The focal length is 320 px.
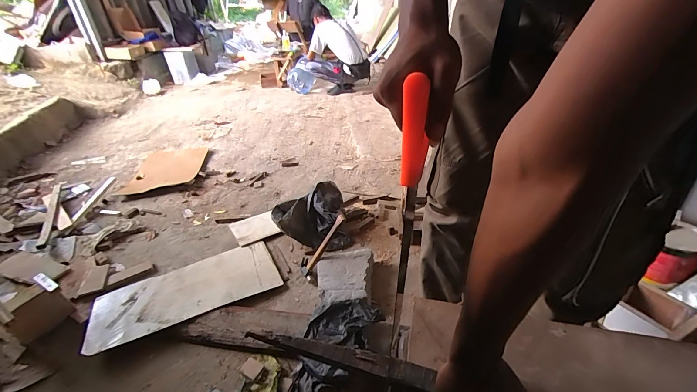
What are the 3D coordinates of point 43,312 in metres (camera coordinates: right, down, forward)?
(-0.870, 0.333, 0.908)

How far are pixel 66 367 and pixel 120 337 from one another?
157 millimetres

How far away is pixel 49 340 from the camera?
92.6 centimetres

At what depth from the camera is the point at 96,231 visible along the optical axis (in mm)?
1372

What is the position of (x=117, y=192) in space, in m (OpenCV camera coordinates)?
(-1.223, -0.020, 1.689)

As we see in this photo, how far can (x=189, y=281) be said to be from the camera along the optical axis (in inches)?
42.49

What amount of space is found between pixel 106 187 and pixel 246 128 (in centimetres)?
99.0

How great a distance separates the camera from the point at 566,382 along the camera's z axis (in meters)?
0.381

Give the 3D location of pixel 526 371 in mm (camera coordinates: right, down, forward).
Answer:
(220, 217, 393)

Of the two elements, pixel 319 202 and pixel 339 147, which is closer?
pixel 319 202

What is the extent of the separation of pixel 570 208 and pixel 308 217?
109.0cm

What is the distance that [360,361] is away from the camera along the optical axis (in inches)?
15.55

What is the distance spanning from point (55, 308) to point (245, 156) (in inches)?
48.78

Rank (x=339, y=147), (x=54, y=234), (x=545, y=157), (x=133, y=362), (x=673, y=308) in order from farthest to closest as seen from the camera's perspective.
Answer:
1. (x=339, y=147)
2. (x=54, y=234)
3. (x=133, y=362)
4. (x=673, y=308)
5. (x=545, y=157)

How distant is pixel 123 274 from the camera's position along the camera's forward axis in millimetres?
1131

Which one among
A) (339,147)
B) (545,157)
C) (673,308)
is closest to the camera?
(545,157)

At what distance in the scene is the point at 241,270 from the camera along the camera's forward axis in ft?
3.672

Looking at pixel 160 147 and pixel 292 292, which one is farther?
pixel 160 147

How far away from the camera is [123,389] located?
2.682ft

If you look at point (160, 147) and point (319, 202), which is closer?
point (319, 202)

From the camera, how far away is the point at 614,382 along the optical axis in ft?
1.237

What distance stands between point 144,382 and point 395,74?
3.263ft

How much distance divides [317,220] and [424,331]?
0.807 meters
